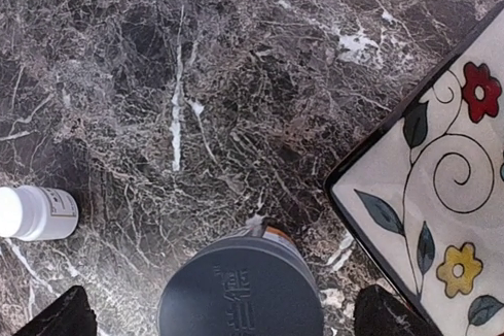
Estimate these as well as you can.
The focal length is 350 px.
Suppose the planner flips the frame vertically. Which side, left or right, holds the bottle at pixel (26, 211)?
left
To slide the flowered square plate at pixel (433, 196) to the nearest side edge of the photo, which way should it move, right or left?
right
